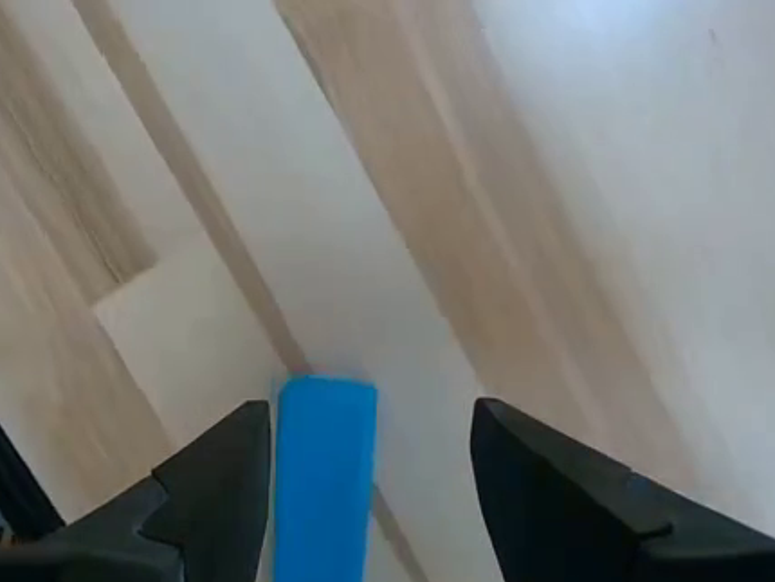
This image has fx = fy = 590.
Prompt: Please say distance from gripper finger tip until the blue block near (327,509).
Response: Around 48 millimetres.

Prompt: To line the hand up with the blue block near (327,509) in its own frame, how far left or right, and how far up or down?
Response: Left 6 millimetres and down 39 millimetres.

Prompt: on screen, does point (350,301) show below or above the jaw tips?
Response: Above.

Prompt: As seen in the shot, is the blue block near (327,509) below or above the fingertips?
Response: Below.

